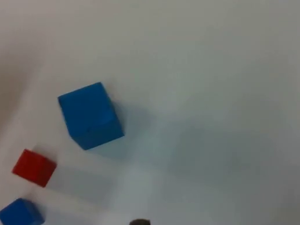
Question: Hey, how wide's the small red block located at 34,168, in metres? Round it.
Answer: 0.04 metres

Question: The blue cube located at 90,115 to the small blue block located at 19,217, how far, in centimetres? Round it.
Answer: 13 centimetres

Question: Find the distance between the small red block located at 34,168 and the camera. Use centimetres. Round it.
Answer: 38 centimetres

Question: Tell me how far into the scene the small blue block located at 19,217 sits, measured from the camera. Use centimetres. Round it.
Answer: 36 centimetres

